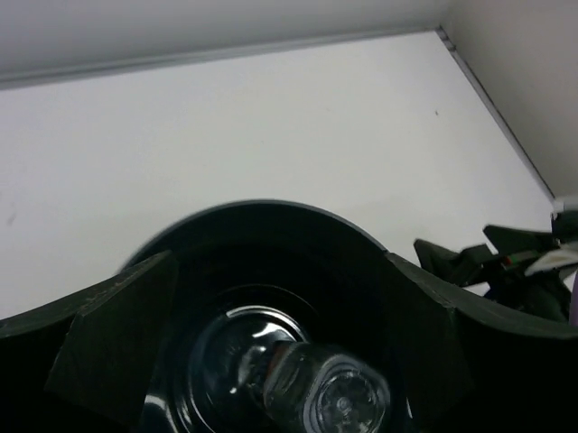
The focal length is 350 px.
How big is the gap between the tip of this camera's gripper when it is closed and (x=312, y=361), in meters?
0.120

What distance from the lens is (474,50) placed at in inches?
27.40

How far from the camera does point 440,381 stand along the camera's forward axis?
3.57 inches

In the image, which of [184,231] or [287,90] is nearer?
[184,231]

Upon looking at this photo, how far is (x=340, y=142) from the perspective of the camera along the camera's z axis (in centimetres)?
55.0

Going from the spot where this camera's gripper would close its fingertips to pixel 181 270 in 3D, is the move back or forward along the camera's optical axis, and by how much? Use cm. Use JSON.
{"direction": "forward", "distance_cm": 9.2}

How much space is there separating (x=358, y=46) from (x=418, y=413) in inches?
26.00

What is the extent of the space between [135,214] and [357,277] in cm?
32.5

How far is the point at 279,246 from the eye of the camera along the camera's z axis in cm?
26.6

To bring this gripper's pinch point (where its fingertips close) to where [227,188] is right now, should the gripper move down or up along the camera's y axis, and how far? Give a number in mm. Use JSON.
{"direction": "up", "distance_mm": 57}

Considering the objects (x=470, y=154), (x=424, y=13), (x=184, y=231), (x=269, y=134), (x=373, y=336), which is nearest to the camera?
(x=184, y=231)

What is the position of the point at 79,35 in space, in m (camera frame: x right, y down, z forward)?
(-0.323, -0.275, 0.530)

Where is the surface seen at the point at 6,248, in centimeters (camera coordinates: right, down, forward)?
(-34.2, 3.8, 41.9)

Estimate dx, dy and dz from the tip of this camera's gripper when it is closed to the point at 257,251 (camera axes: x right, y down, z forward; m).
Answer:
(-0.020, 0.008, 0.120)

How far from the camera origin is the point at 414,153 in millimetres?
561

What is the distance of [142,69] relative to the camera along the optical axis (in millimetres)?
561

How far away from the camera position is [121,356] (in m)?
0.104

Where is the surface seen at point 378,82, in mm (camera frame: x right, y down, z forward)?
(151, -235, 616)

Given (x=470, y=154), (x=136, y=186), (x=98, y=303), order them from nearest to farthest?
(x=98, y=303) < (x=136, y=186) < (x=470, y=154)

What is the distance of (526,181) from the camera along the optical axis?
56.9 centimetres

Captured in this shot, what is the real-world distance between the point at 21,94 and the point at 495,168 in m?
0.736

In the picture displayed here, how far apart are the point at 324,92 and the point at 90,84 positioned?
365 mm

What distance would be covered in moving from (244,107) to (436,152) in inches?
12.41

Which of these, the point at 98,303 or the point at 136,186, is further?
the point at 136,186

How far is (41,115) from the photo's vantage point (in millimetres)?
501

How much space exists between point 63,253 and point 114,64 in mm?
320
